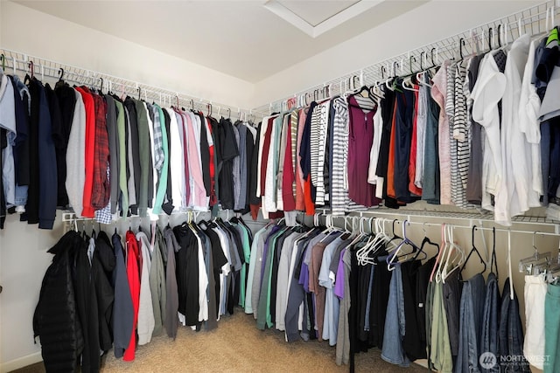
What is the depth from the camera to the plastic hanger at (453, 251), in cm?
169.4
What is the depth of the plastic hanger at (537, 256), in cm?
136.9
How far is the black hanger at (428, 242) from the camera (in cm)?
174.3
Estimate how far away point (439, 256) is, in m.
1.61
